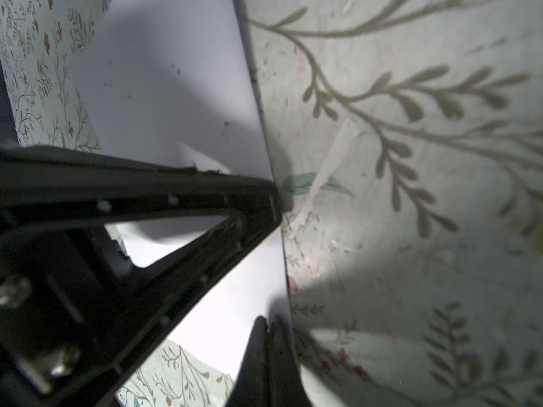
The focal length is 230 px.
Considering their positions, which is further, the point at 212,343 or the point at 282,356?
the point at 212,343

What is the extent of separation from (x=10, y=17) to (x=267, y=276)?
455 mm

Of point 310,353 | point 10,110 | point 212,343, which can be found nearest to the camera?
point 310,353

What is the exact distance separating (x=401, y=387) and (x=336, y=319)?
2.4 cm

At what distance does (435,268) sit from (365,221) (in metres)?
0.020

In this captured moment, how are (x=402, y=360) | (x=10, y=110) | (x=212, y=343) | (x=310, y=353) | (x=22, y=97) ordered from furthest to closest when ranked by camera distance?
(x=10, y=110), (x=22, y=97), (x=212, y=343), (x=310, y=353), (x=402, y=360)

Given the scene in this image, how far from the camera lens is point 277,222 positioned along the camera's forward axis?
7.7 centimetres

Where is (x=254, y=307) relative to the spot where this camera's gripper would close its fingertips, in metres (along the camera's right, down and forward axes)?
(-0.006, -0.005, 0.006)

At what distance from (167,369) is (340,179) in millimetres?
192

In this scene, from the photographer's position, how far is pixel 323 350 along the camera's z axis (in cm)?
8.5

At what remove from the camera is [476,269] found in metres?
0.054

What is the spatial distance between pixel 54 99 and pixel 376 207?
0.313 metres

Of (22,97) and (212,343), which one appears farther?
(22,97)

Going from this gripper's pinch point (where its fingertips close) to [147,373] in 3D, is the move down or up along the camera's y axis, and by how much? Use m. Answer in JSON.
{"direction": "down", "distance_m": 0.093}

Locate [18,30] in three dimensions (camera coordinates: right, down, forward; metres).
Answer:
(-0.304, -0.195, 0.266)

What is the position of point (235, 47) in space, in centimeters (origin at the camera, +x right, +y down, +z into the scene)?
(-1.3, -5.3, 8.1)

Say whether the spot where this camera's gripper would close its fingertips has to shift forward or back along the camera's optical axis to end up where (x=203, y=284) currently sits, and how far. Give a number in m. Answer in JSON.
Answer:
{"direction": "back", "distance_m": 0.023}

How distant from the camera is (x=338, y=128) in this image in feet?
0.218

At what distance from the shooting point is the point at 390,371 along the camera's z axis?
0.233 feet

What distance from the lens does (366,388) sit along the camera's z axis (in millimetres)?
77

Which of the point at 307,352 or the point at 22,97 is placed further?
the point at 22,97

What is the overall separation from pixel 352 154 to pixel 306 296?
1.98 inches

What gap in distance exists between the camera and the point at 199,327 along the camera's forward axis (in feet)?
0.438

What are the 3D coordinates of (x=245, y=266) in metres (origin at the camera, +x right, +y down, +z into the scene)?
(-0.012, 0.026, 0.100)

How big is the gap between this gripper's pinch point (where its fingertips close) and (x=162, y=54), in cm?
12.1

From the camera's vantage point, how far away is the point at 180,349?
0.511 feet

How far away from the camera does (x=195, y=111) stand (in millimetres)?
97
